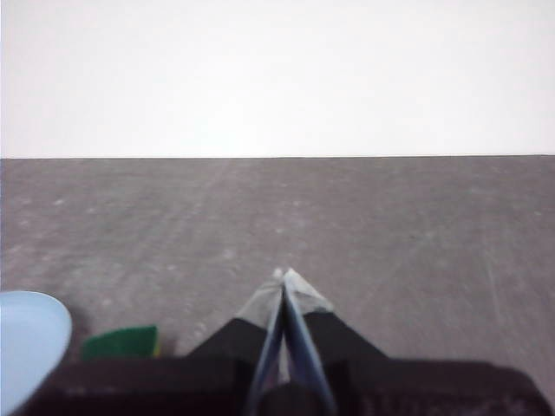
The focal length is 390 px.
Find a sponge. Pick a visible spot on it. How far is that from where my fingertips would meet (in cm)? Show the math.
Where the fingertips would meet: at (284, 282), depth ~ 13.4 cm
Sponge: at (120, 341), depth ~ 36.3 cm
Ahead = object depth - fingertip depth = 36.3 - 13.4 = 22.9 cm
Right of the fingertips ~ -15.1 cm
Down from the fingertips ~ 9.9 cm
Distance = sqrt(ahead**2 + right**2 + down**2) = sqrt(22.9**2 + (-15.1)**2 + 9.9**2) = 29.2 cm
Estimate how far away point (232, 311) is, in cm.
43.5
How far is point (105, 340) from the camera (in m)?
0.36
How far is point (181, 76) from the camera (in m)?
0.75
